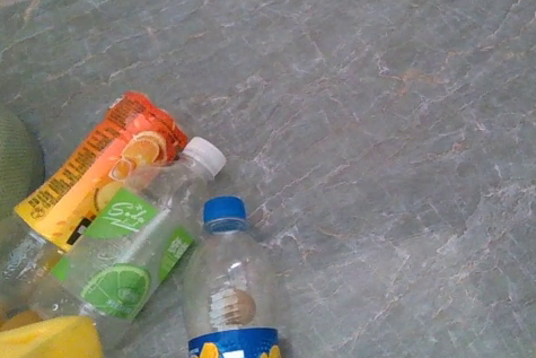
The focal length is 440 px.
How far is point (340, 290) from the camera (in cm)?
32.3
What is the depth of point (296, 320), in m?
0.316
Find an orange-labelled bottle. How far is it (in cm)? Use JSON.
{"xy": [91, 172], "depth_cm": 32.0}
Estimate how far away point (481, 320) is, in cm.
30.5
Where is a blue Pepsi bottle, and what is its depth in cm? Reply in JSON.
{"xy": [234, 334], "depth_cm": 26.0}
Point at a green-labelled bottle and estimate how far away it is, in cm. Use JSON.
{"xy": [121, 256], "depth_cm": 29.0}
